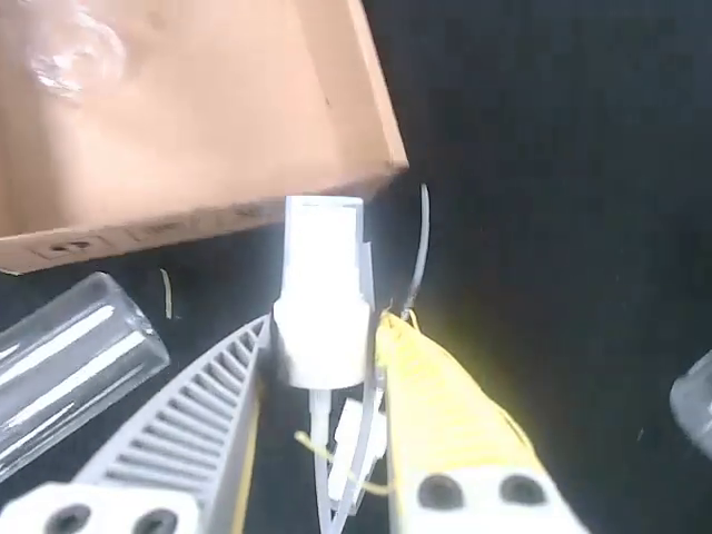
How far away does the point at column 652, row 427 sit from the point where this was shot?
25.9 centimeters
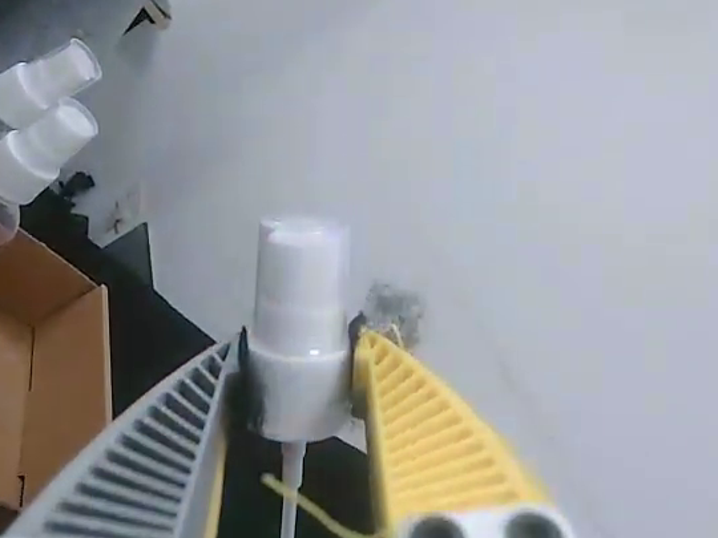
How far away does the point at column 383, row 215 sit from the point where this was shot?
97.0 centimeters
